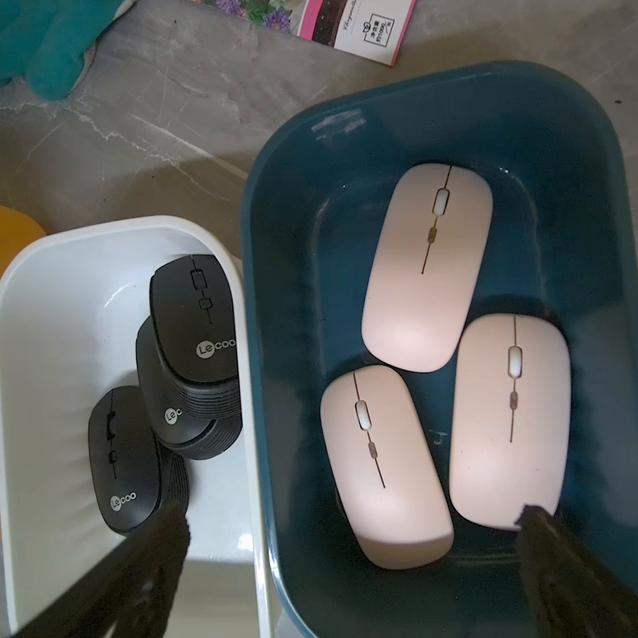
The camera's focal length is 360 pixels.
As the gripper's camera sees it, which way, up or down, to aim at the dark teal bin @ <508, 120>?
up
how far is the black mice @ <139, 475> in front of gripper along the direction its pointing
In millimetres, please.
100
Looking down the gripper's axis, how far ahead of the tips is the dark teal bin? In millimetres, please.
131
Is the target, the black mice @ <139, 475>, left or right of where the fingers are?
left
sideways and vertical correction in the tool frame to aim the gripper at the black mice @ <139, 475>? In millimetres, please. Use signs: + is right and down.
[-129, 97]
